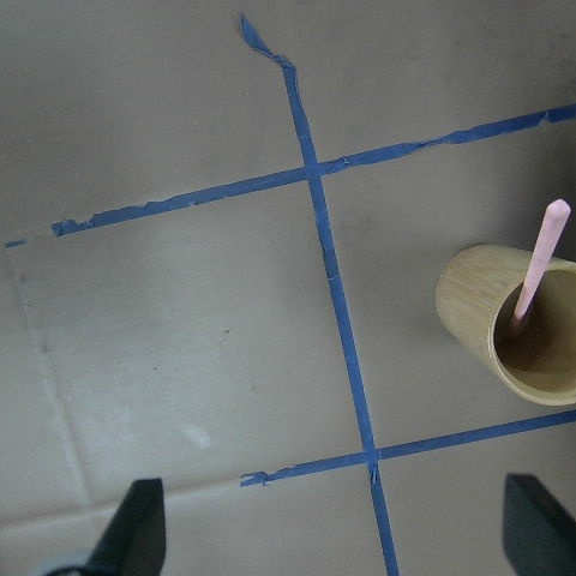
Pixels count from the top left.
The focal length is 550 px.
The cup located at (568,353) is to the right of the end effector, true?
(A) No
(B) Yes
B
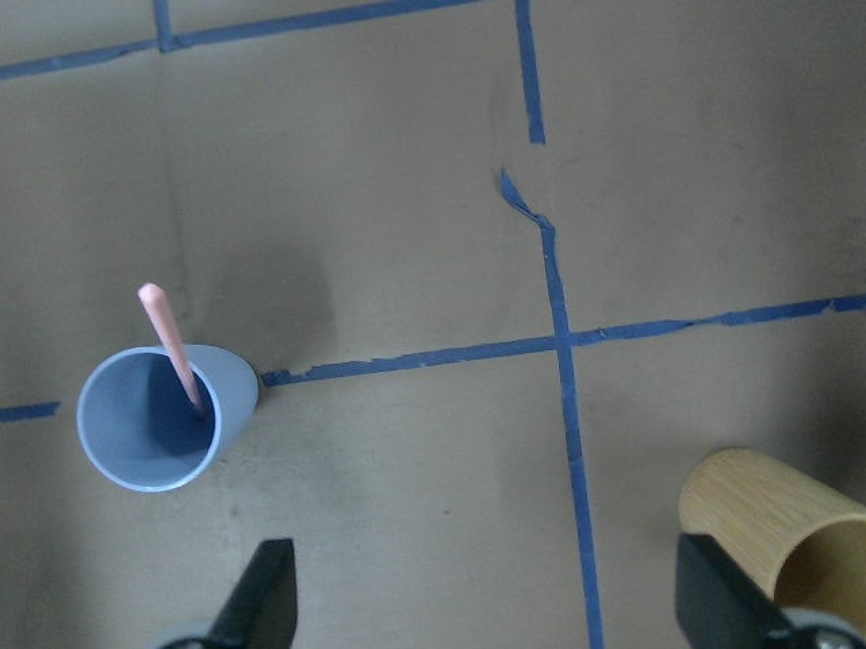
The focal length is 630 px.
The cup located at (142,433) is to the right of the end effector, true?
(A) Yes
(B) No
B
